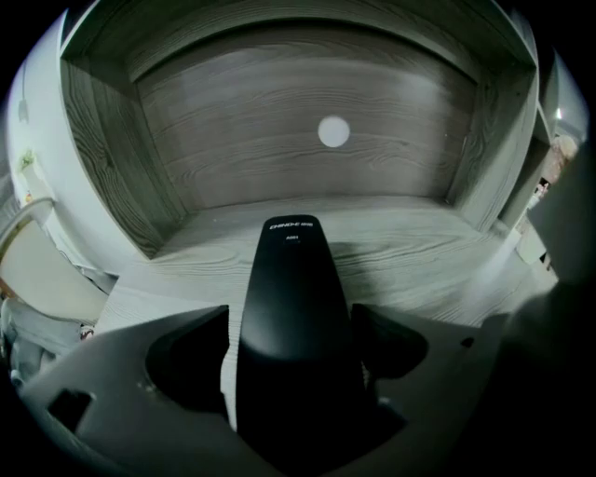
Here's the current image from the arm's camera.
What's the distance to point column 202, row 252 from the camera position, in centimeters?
Approximately 18cm.
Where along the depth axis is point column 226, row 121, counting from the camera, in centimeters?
Approximately 16cm.
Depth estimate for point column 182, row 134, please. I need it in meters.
Approximately 0.15m.
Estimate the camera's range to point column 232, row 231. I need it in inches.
Approximately 8in.
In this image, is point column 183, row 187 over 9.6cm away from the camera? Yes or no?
Yes.
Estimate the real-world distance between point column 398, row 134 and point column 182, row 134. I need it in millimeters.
Approximately 348mm.
